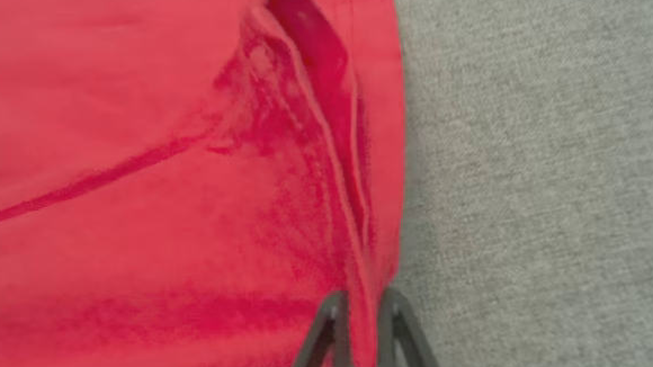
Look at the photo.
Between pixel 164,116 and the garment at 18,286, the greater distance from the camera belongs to pixel 164,116.
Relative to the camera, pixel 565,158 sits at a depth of 127 mm.
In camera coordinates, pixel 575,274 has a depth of 111 mm.
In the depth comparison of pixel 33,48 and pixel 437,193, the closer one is pixel 437,193.
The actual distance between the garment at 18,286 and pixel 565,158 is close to 137 mm.
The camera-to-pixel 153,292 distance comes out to 131 mm.
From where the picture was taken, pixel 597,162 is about 124 mm away.
